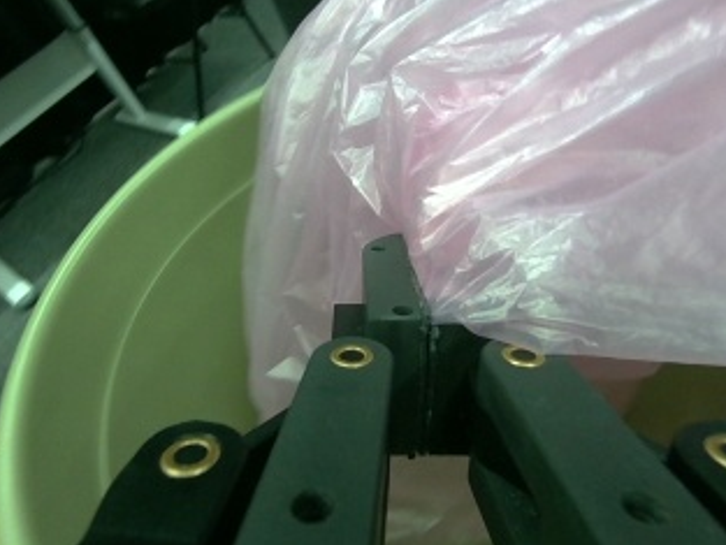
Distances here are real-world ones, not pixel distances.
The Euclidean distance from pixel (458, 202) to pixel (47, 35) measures 80.8 in.
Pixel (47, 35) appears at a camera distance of 65.8 in.
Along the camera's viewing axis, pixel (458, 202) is 4.0 in out.
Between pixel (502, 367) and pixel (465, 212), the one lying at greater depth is pixel (465, 212).
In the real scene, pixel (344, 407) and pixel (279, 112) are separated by 4.9 in, point to point.
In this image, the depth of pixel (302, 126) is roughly 6.1 in.
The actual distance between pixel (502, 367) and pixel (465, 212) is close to 1.4 in.
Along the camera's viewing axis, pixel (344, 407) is 2.5 in out.
